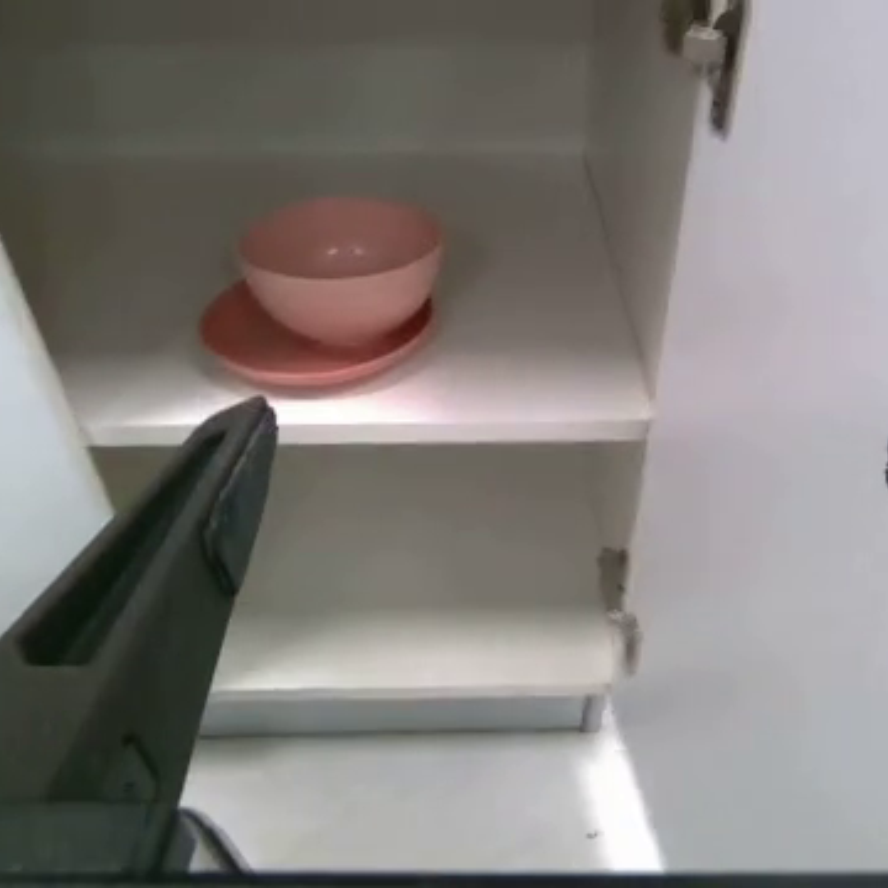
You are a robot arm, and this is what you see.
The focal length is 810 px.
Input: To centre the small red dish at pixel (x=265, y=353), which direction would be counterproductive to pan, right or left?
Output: Right.
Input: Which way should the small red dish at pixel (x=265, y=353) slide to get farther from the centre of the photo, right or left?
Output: Left.
